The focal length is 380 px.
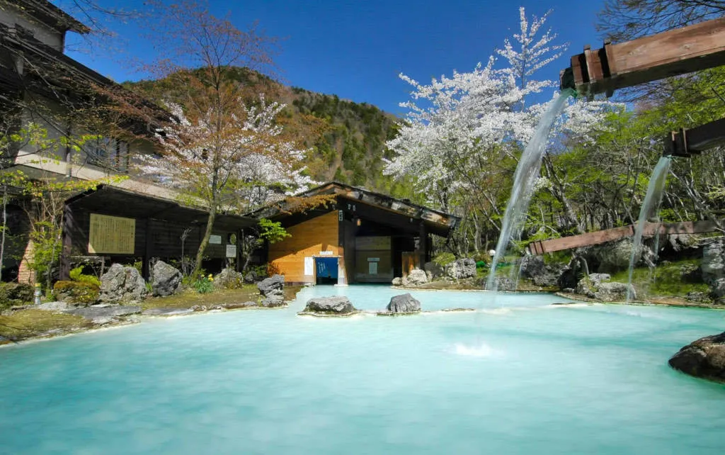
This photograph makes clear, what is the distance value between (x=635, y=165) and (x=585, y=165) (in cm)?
333

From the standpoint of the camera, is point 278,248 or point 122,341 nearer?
point 122,341

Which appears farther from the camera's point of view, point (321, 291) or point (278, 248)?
point (278, 248)

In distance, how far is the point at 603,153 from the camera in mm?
13445

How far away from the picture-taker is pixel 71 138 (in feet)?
15.0

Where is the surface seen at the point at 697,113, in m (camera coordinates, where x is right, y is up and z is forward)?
(9.01, 3.08, 10.30)

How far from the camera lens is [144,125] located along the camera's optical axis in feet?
50.7

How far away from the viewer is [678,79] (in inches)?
316

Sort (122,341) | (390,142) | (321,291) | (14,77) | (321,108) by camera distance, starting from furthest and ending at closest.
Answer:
(321,108)
(390,142)
(321,291)
(14,77)
(122,341)

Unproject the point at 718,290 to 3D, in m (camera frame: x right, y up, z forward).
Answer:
(8.90, -1.58, 9.55)

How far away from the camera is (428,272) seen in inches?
684

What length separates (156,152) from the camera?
16078 millimetres

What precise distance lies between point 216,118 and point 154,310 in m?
6.62

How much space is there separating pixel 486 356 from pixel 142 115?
38.9 feet

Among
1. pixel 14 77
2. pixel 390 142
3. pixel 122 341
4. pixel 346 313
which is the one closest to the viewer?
pixel 122 341

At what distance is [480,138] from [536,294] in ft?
26.8

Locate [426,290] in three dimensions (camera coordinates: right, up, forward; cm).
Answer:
(252, -249, 1503)

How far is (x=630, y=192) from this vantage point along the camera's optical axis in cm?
1501

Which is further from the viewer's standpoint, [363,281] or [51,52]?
[363,281]

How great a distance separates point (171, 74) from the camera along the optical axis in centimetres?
1133

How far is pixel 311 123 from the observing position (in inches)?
533

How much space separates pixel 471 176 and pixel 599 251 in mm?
7034

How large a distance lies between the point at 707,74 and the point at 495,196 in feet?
38.5
